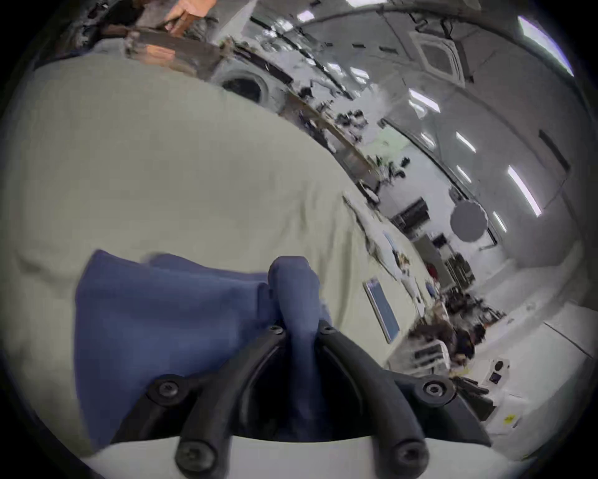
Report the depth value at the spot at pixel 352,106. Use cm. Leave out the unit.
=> 521.4
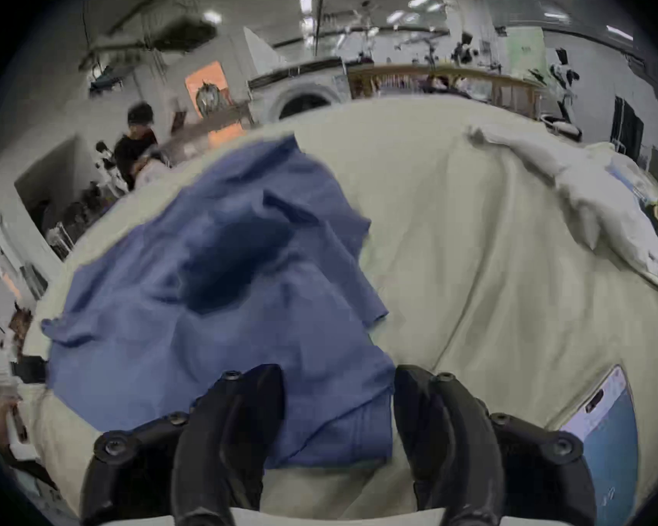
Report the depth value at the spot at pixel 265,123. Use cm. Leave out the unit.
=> 116.5
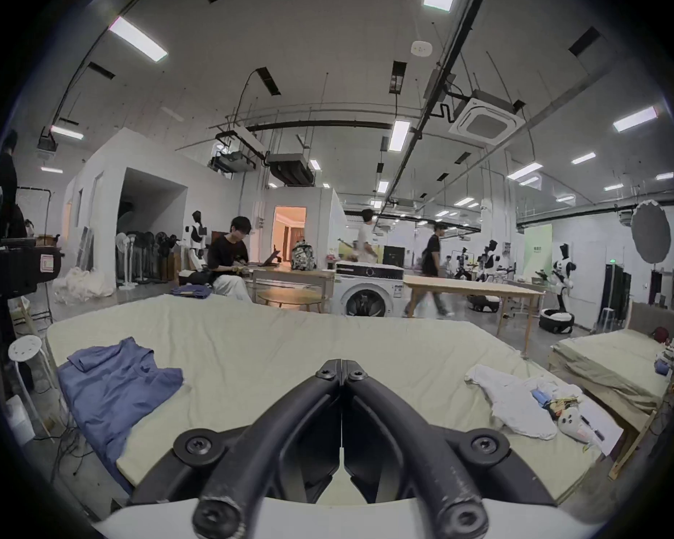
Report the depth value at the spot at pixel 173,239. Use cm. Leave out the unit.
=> 360.8
